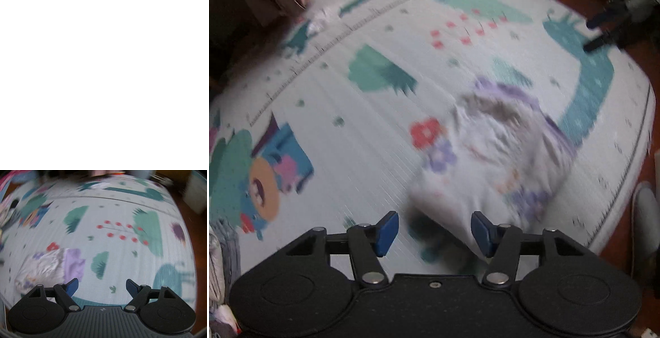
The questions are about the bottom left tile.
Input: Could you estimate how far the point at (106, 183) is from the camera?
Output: 63.1cm
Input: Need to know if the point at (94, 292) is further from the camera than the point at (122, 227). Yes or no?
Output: no
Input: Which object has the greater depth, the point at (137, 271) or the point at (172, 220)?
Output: the point at (172, 220)
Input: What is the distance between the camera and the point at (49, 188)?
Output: 69.7cm
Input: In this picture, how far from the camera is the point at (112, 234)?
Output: 39.5cm
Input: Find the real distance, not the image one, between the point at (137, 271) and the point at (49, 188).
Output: 107.6cm
